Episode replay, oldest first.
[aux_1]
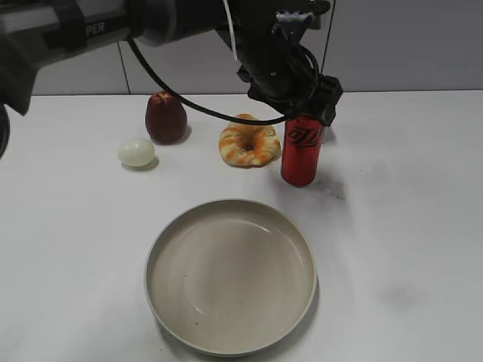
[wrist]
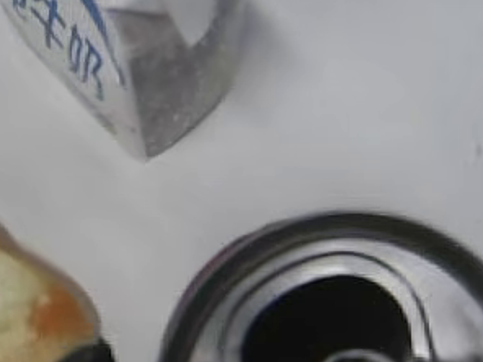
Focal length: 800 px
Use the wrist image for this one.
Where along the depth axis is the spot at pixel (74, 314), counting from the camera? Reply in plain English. The distance from the camera to the spot at pixel (74, 314) is 23.6 cm.
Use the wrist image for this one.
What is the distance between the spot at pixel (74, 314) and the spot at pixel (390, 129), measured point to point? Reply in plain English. Measured point to point, the spot at pixel (74, 314) and the spot at pixel (390, 129) are 12.1 cm apart.
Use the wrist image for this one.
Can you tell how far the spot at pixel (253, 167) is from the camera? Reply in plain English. The distance between the lens and the spot at pixel (253, 167) is 26.9 cm.
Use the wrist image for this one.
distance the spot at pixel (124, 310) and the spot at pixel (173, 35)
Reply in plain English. Measured point to point, the spot at pixel (124, 310) and the spot at pixel (173, 35) are 9.4 cm apart.
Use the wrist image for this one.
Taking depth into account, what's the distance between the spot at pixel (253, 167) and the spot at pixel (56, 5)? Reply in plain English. Measured point to point, the spot at pixel (253, 167) and the spot at pixel (56, 5) are 8.6 cm apart.
